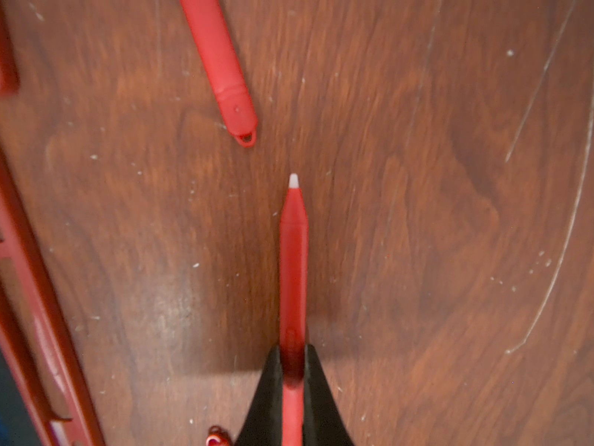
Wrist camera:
Relative to my fingers, the red stylus at (232,84) is on my left.
In the wrist camera image, pointing straight at the red stylus at (232,84) requires the gripper to move up.
Projected onto the approach axis, the distance from the fingertips to the red stylus at (232,84) comes to 13 mm.
